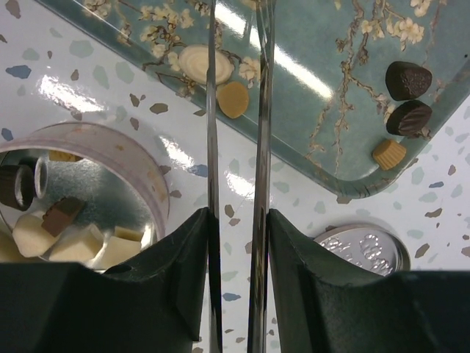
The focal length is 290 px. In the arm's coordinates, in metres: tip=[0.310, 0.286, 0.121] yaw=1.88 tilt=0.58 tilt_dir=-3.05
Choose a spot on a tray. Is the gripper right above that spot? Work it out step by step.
Tray: at (336, 45)
Spot straight below the gripper: (221, 163)
Gap right in the picture ~ 0.089 m
Gap up in the picture ~ 0.094 m
Picture right, in the arm's axes = (cos(yaw), sin(yaw)) = (cos(1.88), sin(1.88)) = (-0.304, 0.953)
Picture up, in the arm's axes = (-sin(yaw), cos(yaw)) = (-0.953, -0.304)
Move = gap right * picture right + gap up * picture up = 0.089 * (-0.304, 0.953) + 0.094 * (-0.953, -0.304) = (-0.117, 0.056) m
Target = tip + move = (0.310, 0.286) + (-0.117, 0.056) = (0.193, 0.342) m
Distance to move = sqrt((-0.117)**2 + 0.056**2) = 0.130 m
Lined up (within 0.02 m)? 0.130 >= 0.02, so no
